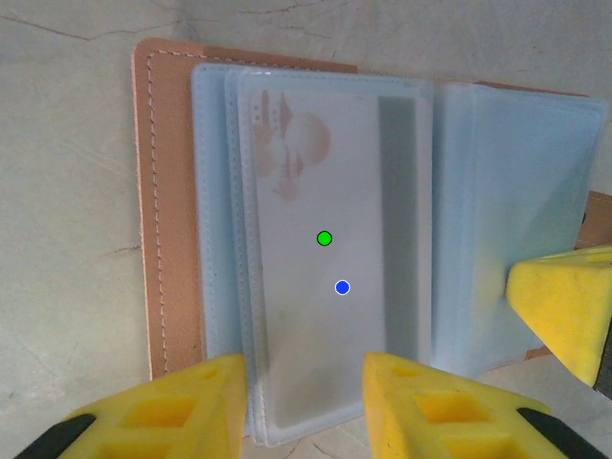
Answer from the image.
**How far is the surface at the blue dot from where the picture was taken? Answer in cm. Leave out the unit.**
10.3

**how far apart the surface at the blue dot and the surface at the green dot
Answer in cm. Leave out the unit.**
1.5

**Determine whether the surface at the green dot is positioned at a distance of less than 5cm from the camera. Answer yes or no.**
No

